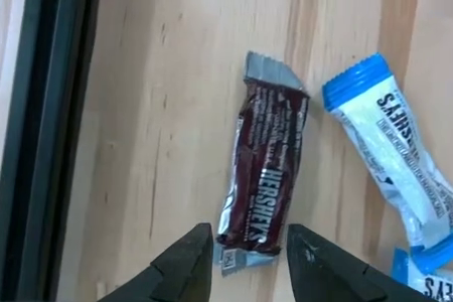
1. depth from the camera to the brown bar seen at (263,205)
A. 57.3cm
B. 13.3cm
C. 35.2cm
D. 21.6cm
B
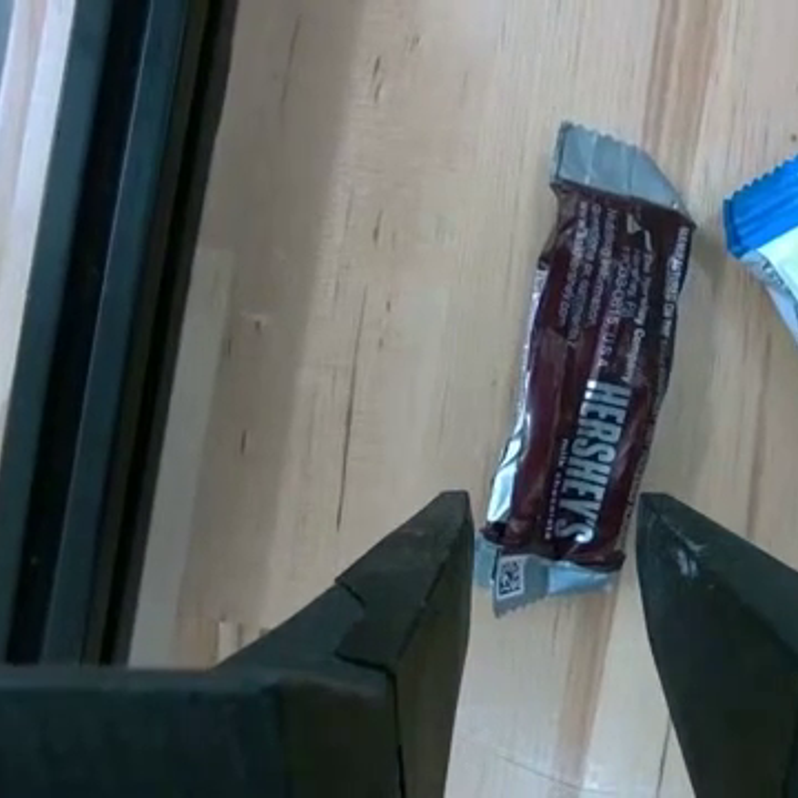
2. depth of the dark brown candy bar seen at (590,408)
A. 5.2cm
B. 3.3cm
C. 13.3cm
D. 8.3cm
C
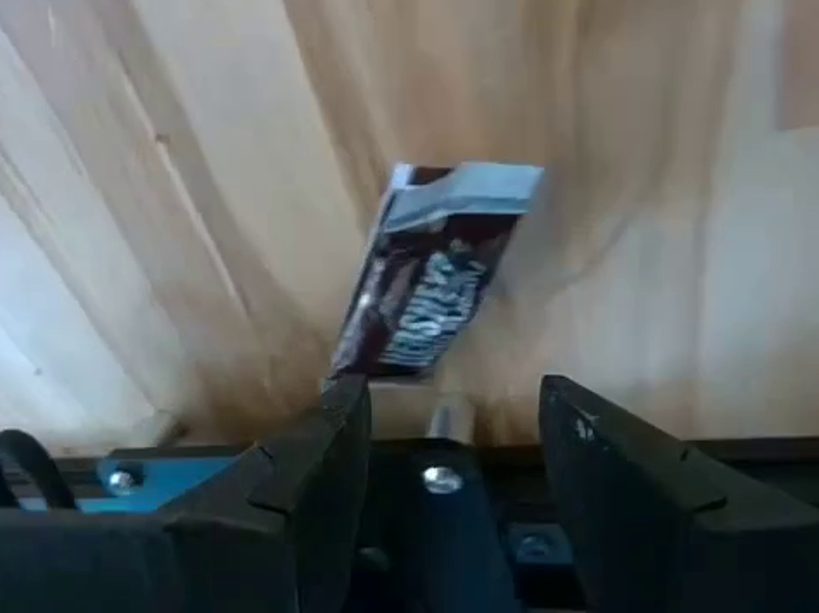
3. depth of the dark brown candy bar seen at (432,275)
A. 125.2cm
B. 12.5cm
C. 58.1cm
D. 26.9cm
B
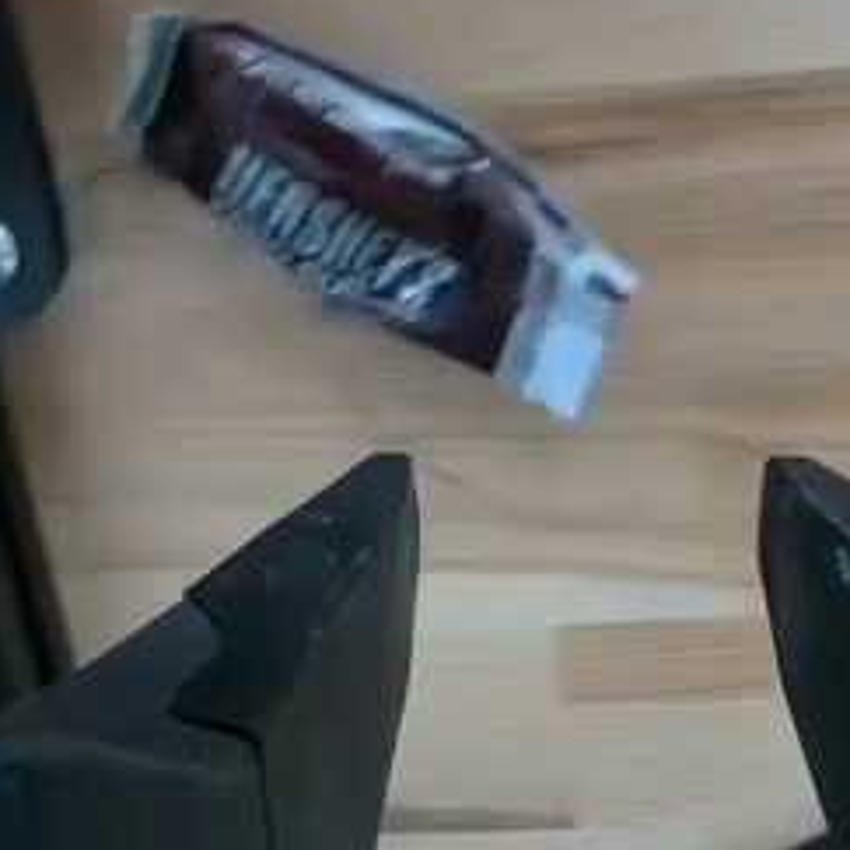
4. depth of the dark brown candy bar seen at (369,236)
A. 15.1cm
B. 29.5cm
A
